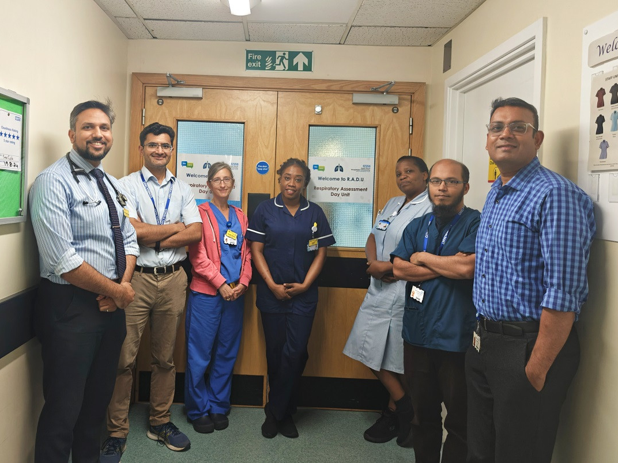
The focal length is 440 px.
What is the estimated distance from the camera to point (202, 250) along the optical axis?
2.80 m

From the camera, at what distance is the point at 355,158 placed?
10.7ft

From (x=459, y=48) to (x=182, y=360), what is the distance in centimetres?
286

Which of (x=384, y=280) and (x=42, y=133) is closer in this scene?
(x=42, y=133)

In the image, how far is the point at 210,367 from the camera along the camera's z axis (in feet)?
10.2

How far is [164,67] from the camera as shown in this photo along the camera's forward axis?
3212 mm

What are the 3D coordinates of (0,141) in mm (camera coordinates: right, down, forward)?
(-1194, -347, 1716)

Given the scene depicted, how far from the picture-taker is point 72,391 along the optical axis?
1903mm

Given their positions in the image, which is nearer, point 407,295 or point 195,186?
point 407,295

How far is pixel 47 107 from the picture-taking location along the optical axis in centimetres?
210

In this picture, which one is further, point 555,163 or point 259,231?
point 259,231

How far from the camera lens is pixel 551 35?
1.92m

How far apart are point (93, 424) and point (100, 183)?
1165 millimetres

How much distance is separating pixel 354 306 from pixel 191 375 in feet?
4.03

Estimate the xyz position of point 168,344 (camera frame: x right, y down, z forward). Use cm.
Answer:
(-86, 69, 271)

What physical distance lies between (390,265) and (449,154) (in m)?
0.92

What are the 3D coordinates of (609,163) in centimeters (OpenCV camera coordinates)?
(104, -24, 154)

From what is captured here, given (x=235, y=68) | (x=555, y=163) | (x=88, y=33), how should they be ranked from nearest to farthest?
(x=555, y=163) < (x=88, y=33) < (x=235, y=68)

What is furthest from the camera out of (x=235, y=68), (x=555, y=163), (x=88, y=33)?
(x=235, y=68)

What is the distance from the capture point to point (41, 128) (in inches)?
81.0

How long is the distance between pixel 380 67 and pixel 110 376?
8.74 feet

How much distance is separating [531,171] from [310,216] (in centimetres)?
149

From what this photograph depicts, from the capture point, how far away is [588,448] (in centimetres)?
163
